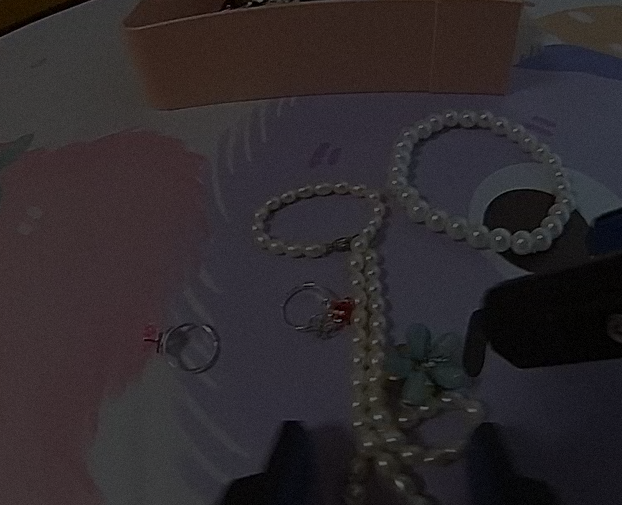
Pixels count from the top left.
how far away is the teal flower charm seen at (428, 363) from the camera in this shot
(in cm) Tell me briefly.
13.7 cm from the camera.
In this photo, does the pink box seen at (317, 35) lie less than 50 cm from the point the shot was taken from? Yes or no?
yes
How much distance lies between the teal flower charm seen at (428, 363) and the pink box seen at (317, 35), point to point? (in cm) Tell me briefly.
Just about 14.4 cm.
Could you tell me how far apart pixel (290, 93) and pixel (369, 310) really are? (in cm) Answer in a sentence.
It's about 12.4 cm.
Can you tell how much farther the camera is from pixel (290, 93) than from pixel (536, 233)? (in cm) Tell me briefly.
7.2 cm behind.
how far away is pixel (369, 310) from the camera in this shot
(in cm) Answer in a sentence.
I'd estimate 14.9 cm.
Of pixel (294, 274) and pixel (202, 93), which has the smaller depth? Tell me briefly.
Should be pixel (294, 274).
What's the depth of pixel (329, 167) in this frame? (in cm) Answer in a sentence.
Pixel (329, 167) sits about 19.5 cm away.
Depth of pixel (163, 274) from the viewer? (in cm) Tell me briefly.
17.0 cm.
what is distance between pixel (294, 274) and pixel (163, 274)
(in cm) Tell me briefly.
Best guess: 4.6 cm.
